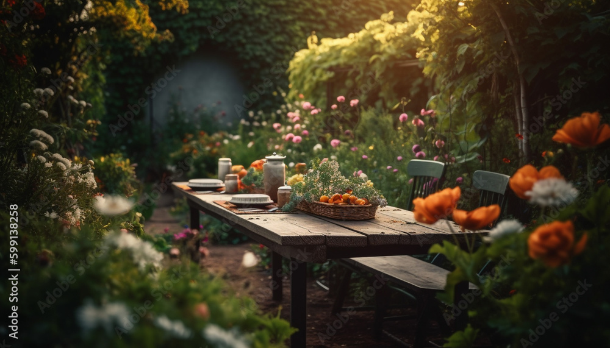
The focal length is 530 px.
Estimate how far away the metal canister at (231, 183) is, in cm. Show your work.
Opposite edges: (231, 173), (231, 193)
Real size ≈ 14.7 cm
Apparent size = 193 - 173 = 20 px
Depth = focal length * real size / apparent size = 530 * 14.7 / 20 = 389.6 cm
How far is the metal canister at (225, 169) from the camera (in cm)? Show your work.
Opposite edges: (223, 157), (223, 181)
Real size ≈ 18.8 cm
Apparent size = 181 - 157 = 24 px
Depth = focal length * real size / apparent size = 530 * 18.8 / 24 = 415.2 cm
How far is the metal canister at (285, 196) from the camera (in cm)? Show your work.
Opposite edges: (284, 185), (282, 207)
Real size ≈ 13.3 cm
Apparent size = sqrt((284 - 282)^2 + (207 - 185)^2) = 22 px
Depth = focal length * real size / apparent size = 530 * 13.3 / 22 = 320.4 cm
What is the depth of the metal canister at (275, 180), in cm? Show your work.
Opposite edges: (275, 152), (274, 202)
Real size ≈ 32.7 cm
Apparent size = sqrt((275 - 274)^2 + (202 - 152)^2) = 50 px
Depth = focal length * real size / apparent size = 530 * 32.7 / 50 = 346.6 cm
